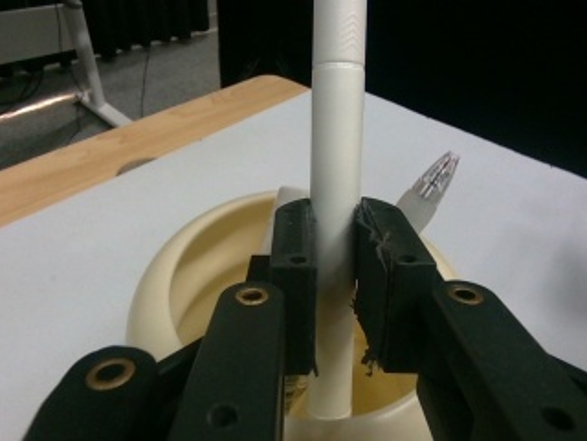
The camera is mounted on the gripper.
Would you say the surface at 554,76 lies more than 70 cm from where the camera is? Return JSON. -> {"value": false}
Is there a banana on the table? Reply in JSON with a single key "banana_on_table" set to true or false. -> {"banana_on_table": false}
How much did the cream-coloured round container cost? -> Can't tell from the photo.
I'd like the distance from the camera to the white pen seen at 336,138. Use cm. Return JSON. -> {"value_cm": 8.6}
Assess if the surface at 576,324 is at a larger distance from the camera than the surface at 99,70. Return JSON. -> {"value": false}
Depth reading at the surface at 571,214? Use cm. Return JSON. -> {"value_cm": 31.2}
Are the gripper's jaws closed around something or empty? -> Closed around something
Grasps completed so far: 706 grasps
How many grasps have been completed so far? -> 706 grasps
